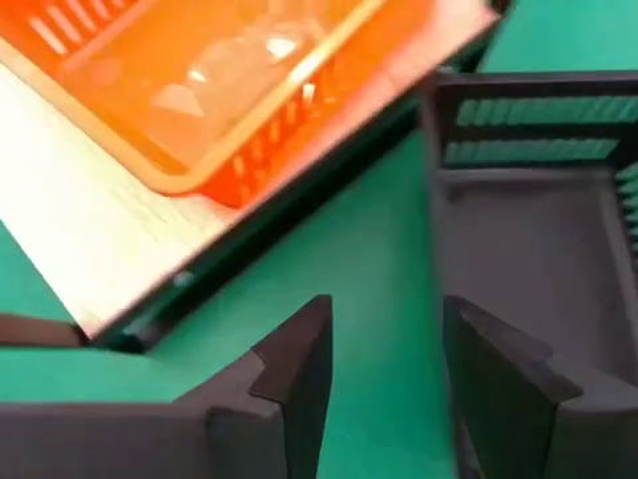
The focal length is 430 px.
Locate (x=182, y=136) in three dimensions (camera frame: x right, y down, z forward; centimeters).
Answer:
(-5.9, -4.5, 19.3)

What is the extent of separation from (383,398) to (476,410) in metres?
0.114

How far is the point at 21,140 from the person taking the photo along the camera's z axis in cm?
17.6

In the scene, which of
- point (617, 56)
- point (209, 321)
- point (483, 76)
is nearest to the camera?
point (483, 76)

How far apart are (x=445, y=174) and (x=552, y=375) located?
16.0 cm

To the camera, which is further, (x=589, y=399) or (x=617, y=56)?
(x=617, y=56)

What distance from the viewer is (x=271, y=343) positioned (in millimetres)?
78

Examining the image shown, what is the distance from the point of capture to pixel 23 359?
194 millimetres

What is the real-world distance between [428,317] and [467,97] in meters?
0.098

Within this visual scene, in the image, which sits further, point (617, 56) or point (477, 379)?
point (617, 56)

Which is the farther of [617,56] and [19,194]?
[617,56]

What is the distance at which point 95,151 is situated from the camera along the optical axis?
0.577 ft

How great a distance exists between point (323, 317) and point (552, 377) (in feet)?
0.150

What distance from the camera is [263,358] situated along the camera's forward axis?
73 millimetres

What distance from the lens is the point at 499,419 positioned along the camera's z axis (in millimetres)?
71

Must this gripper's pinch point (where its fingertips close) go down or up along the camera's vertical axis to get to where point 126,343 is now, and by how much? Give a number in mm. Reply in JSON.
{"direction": "down", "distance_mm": 26}

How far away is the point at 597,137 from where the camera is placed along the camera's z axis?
0.188 metres

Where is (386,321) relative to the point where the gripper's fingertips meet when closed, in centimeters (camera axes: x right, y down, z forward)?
(1.5, 1.8, 8.9)

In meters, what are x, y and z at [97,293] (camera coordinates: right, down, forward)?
(-0.081, 0.020, 0.161)

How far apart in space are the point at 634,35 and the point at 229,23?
23.5 centimetres

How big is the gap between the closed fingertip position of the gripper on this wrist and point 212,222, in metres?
0.087

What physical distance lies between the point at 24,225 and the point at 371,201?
146 mm

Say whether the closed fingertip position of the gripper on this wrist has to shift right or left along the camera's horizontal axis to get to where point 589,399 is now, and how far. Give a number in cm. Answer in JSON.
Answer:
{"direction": "right", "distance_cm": 2.0}

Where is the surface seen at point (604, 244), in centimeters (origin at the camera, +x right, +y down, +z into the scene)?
(13.9, 0.2, 20.0)

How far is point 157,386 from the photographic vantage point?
7.53 inches

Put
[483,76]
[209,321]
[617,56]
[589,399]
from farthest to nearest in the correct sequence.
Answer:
[617,56] → [209,321] → [483,76] → [589,399]

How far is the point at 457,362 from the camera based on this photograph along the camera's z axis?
0.089 meters
